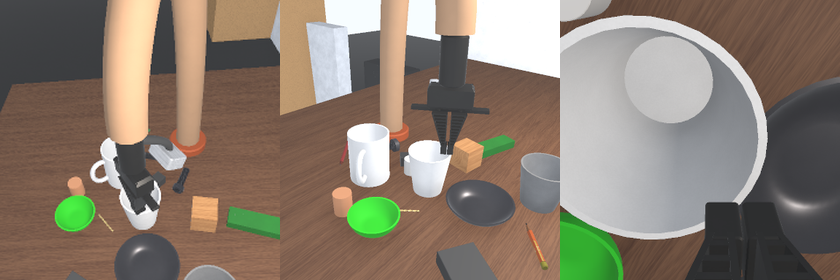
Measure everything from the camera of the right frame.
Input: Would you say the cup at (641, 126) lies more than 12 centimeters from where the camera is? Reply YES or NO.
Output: YES.
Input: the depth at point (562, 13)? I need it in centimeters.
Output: 13.2 centimeters.
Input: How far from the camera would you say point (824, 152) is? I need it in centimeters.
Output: 19.3 centimeters.
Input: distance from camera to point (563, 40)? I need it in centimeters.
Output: 8.7 centimeters.
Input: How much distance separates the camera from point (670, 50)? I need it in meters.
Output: 0.167 meters.
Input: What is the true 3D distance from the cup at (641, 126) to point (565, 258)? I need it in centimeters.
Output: 12.9 centimeters.
